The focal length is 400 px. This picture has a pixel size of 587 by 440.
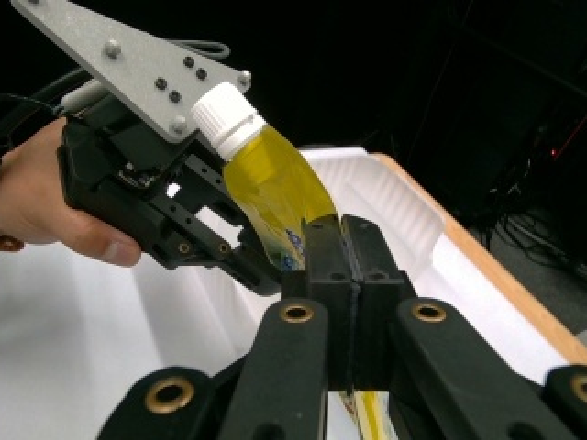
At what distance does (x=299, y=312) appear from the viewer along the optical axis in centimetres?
7.1

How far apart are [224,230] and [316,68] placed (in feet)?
3.978

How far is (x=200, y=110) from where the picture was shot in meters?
0.122

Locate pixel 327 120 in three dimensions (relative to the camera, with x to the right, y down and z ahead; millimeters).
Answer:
(142, -414, 1650)

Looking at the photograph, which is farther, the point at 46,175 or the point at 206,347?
the point at 206,347

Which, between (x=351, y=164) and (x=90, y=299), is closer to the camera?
(x=90, y=299)

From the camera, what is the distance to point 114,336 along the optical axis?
328mm

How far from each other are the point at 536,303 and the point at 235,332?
0.396 meters

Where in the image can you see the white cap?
(228, 116)

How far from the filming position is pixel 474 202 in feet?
5.421

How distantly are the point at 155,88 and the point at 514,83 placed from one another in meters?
1.566

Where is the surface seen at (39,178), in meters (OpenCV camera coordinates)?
(-0.128, -0.021, 0.204)

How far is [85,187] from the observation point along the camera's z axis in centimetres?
18.6

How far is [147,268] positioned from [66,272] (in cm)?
6.8

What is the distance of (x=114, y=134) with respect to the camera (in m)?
0.176

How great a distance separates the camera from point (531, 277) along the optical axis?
1.616 metres

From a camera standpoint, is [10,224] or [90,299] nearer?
[10,224]

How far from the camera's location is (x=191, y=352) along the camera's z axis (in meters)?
0.333
